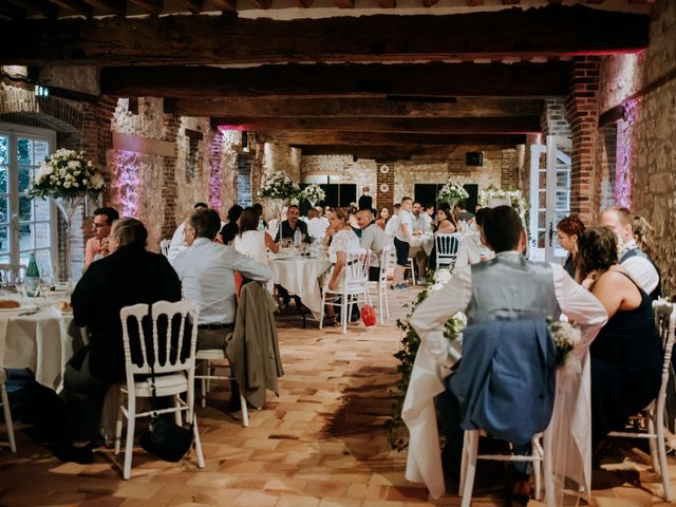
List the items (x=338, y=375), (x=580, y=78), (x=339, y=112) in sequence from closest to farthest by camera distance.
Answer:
(x=338, y=375) → (x=580, y=78) → (x=339, y=112)

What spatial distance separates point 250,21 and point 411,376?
4.18 metres

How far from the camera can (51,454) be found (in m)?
3.91

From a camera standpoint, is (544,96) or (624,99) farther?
(544,96)

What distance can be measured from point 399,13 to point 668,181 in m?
2.93

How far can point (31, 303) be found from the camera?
424 centimetres

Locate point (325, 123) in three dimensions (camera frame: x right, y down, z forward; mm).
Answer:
(-232, -2495, 13094)

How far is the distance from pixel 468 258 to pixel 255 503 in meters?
4.49

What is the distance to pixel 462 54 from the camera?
6074 mm

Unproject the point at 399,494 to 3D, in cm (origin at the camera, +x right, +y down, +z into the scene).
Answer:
(31, 120, 339)

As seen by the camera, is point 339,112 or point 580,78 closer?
point 580,78

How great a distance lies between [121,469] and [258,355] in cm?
109

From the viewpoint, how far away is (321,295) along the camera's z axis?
305 inches

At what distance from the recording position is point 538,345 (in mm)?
2764

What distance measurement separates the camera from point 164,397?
409 cm

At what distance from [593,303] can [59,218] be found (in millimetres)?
6944

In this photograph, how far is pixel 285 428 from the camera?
4375 mm

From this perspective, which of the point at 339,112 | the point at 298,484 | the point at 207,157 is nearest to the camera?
the point at 298,484

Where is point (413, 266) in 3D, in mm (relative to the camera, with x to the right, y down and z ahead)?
(1291, 226, 11703)

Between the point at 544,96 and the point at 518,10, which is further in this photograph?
the point at 544,96

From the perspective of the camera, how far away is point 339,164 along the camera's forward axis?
21.8 meters

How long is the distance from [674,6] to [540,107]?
5283 millimetres

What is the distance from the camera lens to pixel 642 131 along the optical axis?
5980mm
